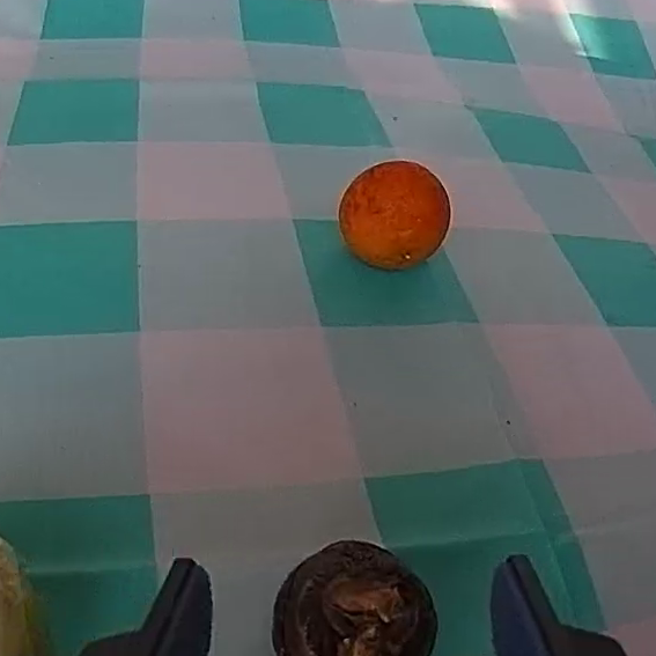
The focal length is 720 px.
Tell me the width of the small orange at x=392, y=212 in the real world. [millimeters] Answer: 37 mm
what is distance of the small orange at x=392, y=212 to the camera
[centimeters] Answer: 22.7 cm
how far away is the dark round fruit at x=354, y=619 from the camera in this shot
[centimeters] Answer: 14.3 cm
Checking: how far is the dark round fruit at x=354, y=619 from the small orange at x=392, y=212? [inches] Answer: 5.4 in
